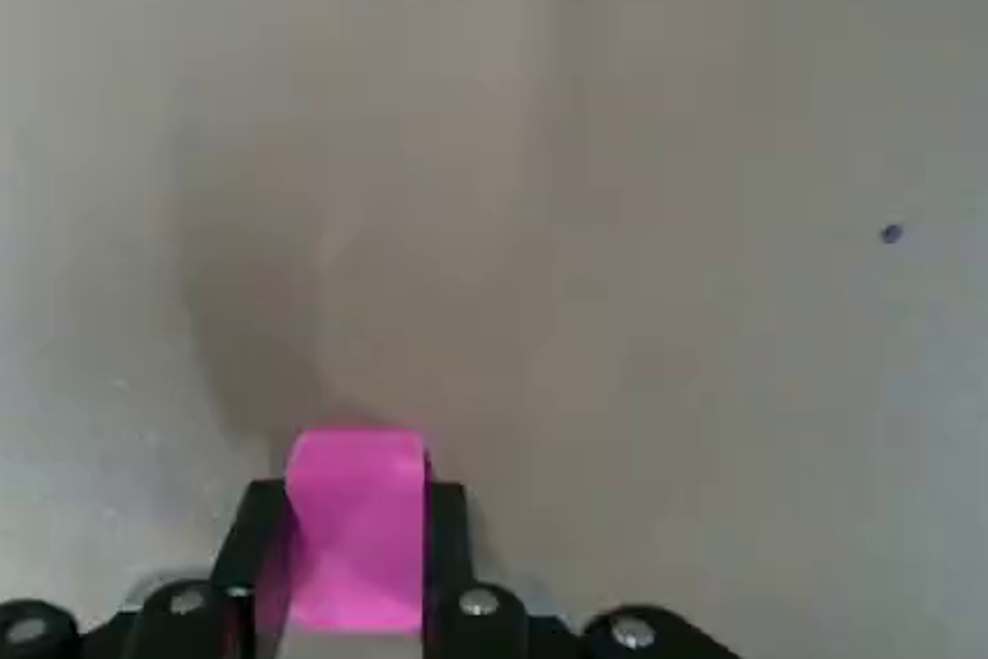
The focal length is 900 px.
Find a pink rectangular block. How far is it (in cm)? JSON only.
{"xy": [353, 481], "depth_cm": 14.6}
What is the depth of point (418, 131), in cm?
15.1
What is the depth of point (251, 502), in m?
0.139
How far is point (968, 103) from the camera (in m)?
0.147
